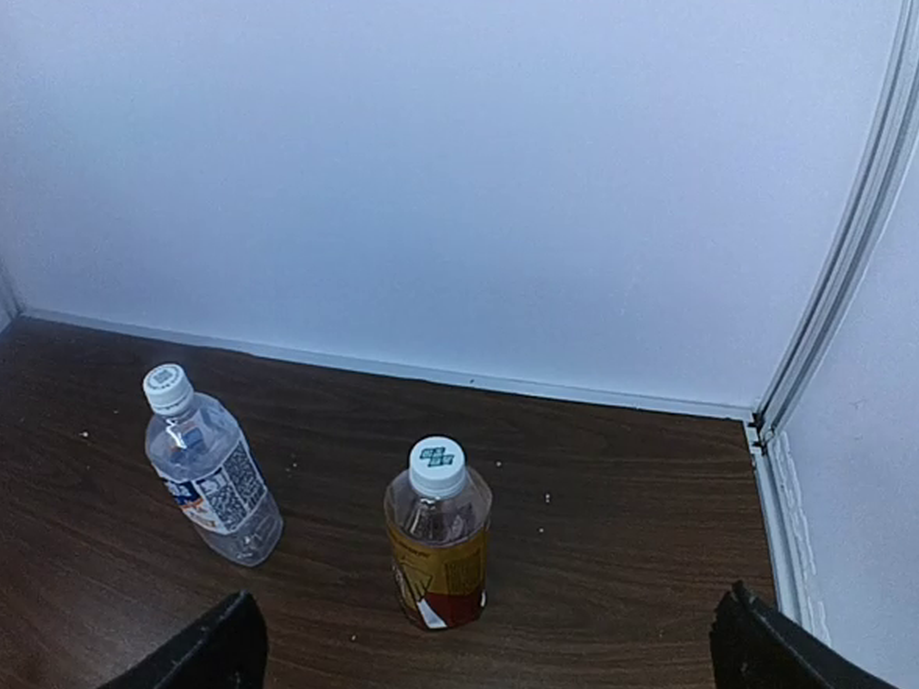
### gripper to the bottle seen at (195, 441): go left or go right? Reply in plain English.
Left, no doubt.

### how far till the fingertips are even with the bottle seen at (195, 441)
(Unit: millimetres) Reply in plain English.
197 mm in the pointing direction.

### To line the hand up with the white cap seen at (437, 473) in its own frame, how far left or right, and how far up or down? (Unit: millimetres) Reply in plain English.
It's 26 mm to the left and 81 mm down.

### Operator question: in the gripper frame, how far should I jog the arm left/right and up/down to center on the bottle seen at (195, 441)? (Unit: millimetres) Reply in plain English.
In gripper coordinates, pointing the fingers straight at the bottle seen at (195, 441) calls for a shift of 191 mm to the left and 93 mm down.

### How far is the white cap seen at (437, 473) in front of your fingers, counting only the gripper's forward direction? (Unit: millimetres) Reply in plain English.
Looks like 160 mm.

